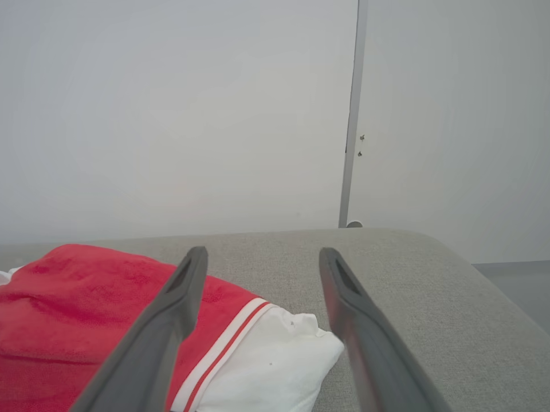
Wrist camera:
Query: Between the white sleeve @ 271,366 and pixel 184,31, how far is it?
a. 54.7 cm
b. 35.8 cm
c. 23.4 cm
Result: a
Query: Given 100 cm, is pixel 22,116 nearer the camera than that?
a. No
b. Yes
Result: b
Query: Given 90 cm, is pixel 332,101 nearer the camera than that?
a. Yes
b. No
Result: a
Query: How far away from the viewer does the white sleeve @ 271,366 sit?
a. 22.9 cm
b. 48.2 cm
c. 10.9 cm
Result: a
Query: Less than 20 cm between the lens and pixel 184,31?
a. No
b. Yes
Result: a
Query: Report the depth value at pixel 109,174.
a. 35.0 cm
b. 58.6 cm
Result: b
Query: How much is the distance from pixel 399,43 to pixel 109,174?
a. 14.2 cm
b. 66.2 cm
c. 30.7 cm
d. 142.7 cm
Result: b
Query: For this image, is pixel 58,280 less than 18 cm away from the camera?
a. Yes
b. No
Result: b
